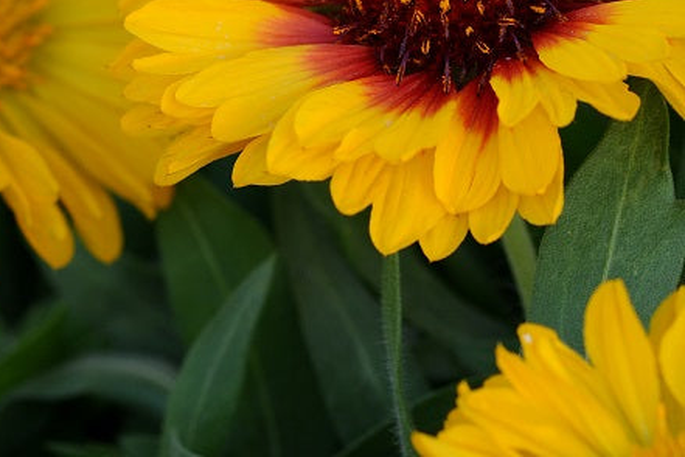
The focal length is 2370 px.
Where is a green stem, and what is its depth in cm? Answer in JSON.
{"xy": [521, 258], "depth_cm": 25.8}
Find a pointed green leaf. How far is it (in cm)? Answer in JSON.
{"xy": [333, 319], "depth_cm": 28.0}
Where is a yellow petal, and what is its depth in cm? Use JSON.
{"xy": [623, 356], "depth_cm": 22.3}
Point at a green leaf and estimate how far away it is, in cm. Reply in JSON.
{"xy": [204, 288], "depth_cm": 28.7}
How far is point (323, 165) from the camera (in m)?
0.237
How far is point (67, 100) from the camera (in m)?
0.295
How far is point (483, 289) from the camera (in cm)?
28.4
